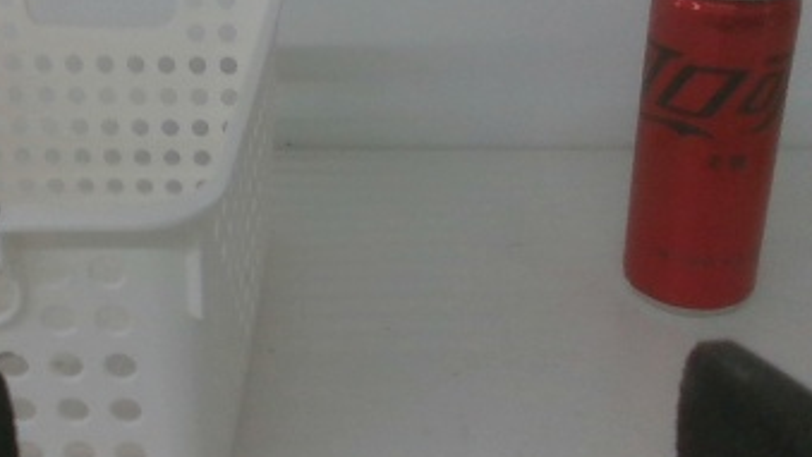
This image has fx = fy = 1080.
Prompt: In the direction the gripper is pointing, how far off is the can?
(A) 48.4 cm
(B) 130.9 cm
(C) 29.4 cm
(D) 79.6 cm
Response: C

Prompt: Robot, how far forward along the gripper's axis is the dustbin from your fingertips?
(A) 22.6 cm
(B) 41.3 cm
Response: B

Prompt: how far is the dustbin off the gripper centerline, left or right?
(A) 9.8 cm to the right
(B) 9.8 cm to the left
Response: B

Prompt: To grab the can, do I steer left or right?
(A) left
(B) right
Response: B

